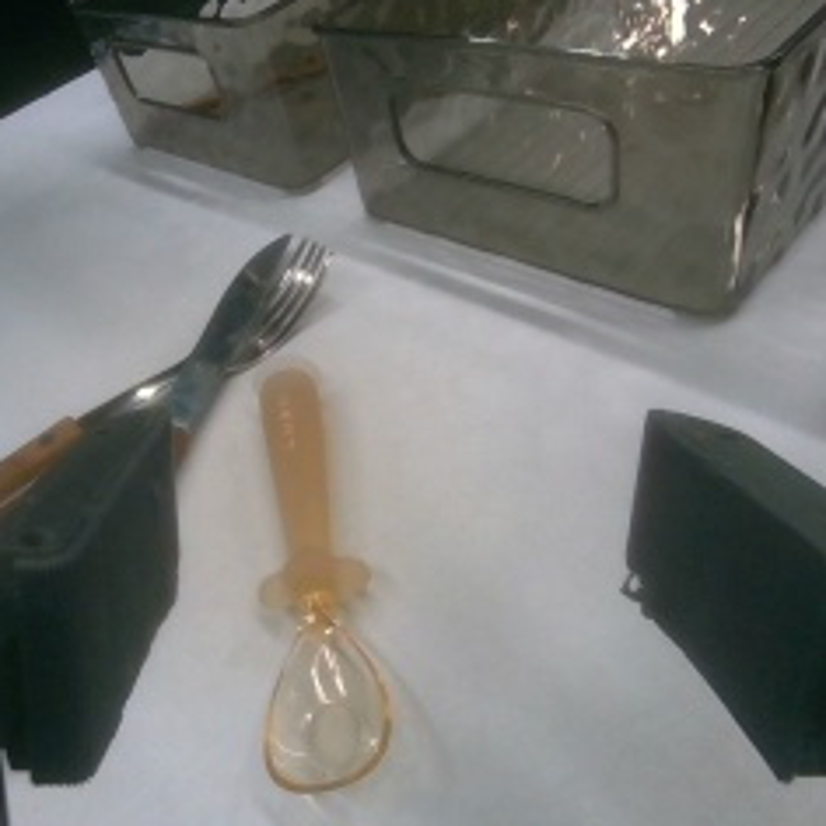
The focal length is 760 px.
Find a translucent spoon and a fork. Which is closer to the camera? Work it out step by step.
Translucent spoon: pixel (327, 722), depth ≈ 16.8 cm
Fork: pixel (271, 292), depth ≈ 28.0 cm
Depths: 16.8 < 28.0
Closer to the camera: translucent spoon
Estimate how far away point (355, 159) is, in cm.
29.2
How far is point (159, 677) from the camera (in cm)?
18.6
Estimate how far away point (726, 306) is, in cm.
22.0
